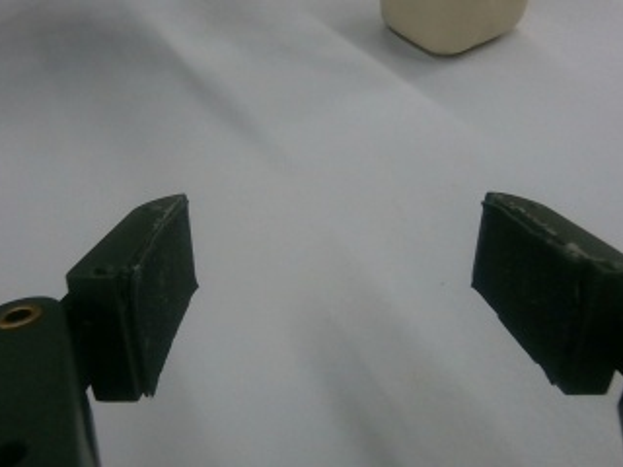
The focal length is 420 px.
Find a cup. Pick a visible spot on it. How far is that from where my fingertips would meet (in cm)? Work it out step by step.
Where the fingertips would meet: at (338, 258), depth ≈ 11.2 cm
Cup: at (452, 22), depth ≈ 26.4 cm
Ahead = object depth − fingertip depth = 26.4 − 11.2 = 15.2 cm
Right of the fingertips ≈ 8.4 cm
Down from the fingertips ≈ -13.9 cm
Total distance = √(ahead² + right² + down²) = √(15.2² + 8.4² + (-13.9)²) = 22.2 cm
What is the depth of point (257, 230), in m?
0.22
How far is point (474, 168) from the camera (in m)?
0.23
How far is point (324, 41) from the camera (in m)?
0.32
